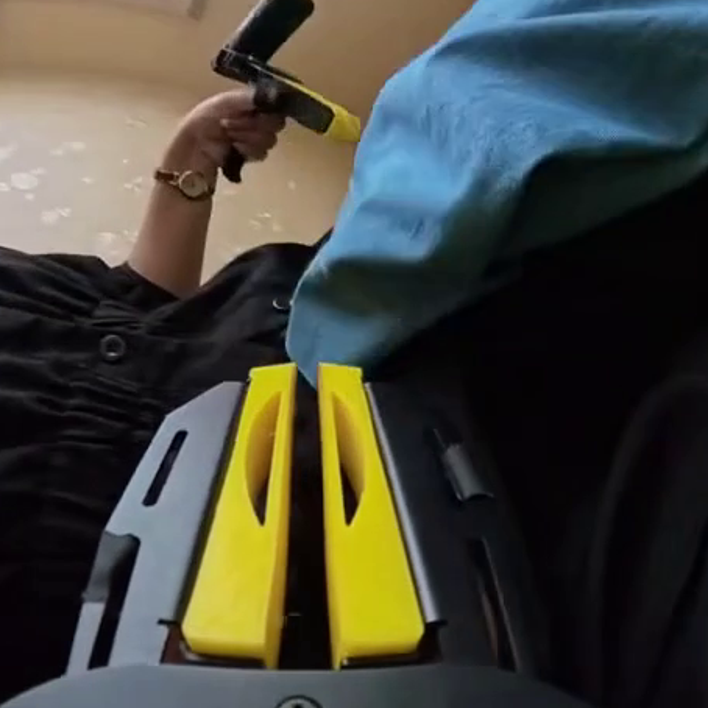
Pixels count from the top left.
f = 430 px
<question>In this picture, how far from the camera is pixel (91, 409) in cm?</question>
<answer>17 cm, roughly.</answer>
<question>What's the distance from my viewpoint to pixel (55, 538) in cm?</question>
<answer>It's roughly 13 cm from the lens.</answer>
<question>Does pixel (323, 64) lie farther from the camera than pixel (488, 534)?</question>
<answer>Yes</answer>
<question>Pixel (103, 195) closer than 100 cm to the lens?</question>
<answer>Yes</answer>
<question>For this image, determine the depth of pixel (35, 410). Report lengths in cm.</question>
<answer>Maybe 15 cm.</answer>
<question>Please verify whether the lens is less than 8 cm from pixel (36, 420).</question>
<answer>No</answer>
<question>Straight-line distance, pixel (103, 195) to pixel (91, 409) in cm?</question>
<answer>About 80 cm apart.</answer>
